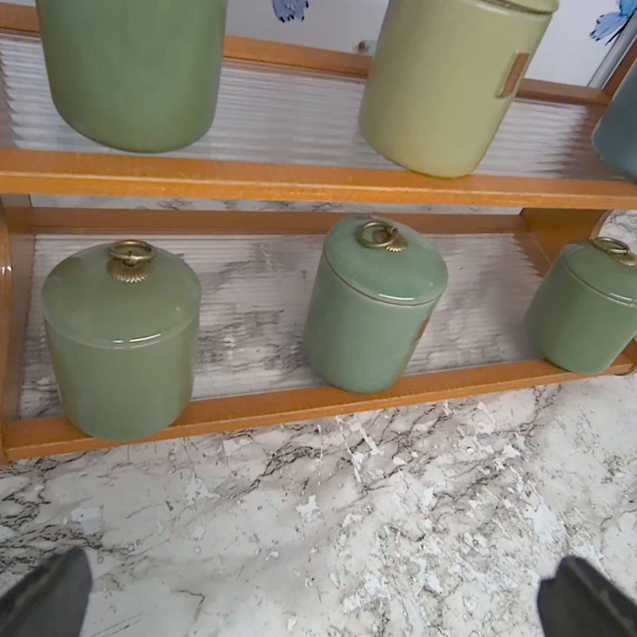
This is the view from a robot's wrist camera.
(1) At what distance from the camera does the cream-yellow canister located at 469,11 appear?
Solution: 21.3 centimetres
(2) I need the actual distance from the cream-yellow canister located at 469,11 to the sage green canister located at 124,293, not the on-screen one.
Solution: 19.7 centimetres
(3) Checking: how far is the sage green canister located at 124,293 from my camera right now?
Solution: 23.0 centimetres
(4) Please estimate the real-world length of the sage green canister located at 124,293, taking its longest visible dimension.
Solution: 9.9 centimetres
